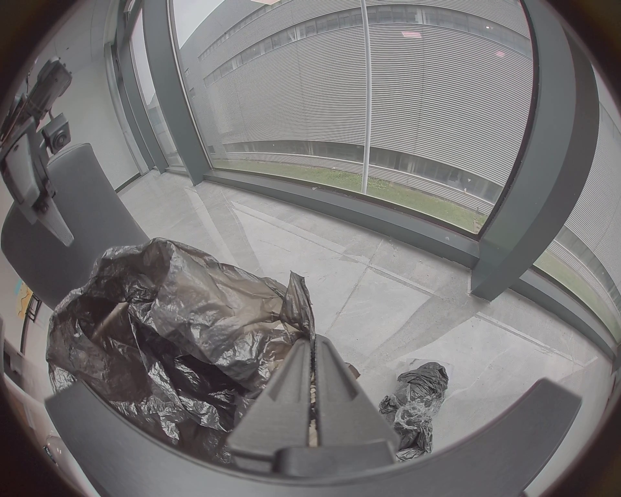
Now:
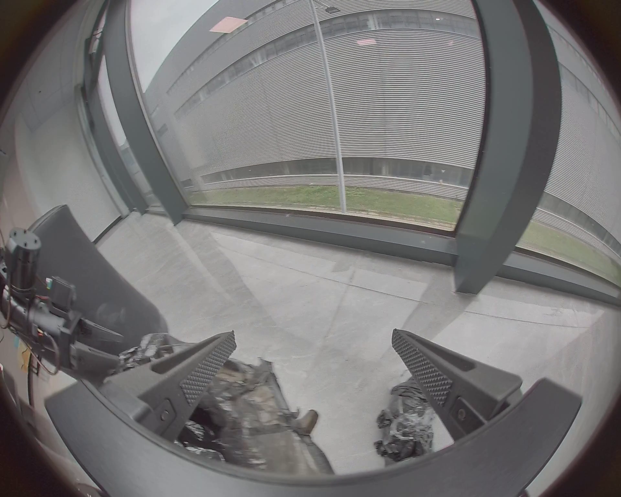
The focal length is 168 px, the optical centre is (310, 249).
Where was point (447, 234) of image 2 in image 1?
[471, 237]
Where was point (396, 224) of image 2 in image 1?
[423, 216]
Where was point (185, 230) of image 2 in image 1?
[204, 190]
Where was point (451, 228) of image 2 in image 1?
[476, 232]
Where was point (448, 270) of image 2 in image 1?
[467, 272]
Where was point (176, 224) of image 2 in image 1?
[195, 185]
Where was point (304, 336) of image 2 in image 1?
[317, 309]
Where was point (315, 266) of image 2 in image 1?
[336, 242]
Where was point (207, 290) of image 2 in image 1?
[220, 250]
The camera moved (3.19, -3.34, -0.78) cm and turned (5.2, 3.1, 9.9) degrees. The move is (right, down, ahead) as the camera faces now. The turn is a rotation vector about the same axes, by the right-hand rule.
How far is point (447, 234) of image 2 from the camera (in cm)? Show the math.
In image 1: (471, 237)
Lens distortion: too large to triangulate
Depth by eye ≈ 37.9 cm
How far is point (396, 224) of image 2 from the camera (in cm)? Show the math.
In image 1: (423, 216)
Lens distortion: too large to triangulate
Depth by eye ≈ 44.6 cm
